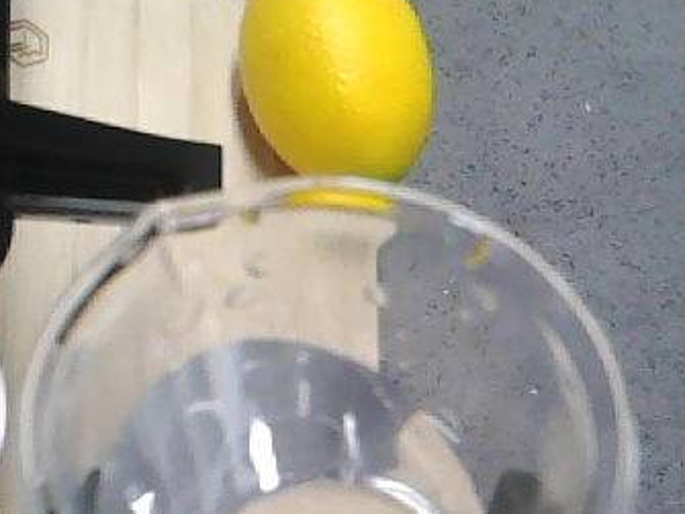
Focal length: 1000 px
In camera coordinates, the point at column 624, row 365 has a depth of 0.451 m.
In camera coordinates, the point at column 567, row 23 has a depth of 0.496 m.
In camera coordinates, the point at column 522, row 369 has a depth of 0.113 m.
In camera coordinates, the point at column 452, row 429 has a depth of 0.120 m.
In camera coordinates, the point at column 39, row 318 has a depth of 0.314 m.
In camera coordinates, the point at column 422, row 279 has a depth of 0.117 m.
